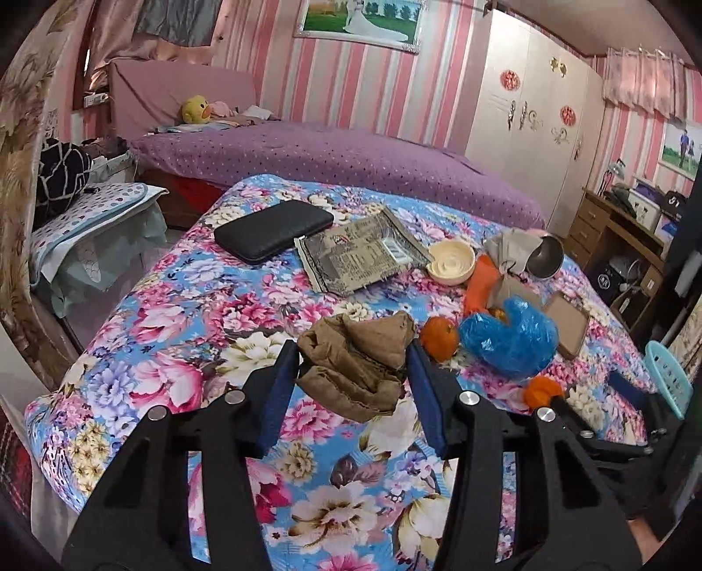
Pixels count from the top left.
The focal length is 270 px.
The distance from the camera to point 327,156 comes out to 976 mm.
The distance from the camera to point 305,270 comes out to 269 mm.
The distance from the camera to point 222,119 comes out to 1613 mm.
The distance from the camera to point 419,64 comes out to 2105 mm.
The distance from the camera to point 284,328 comes out to 207 mm.
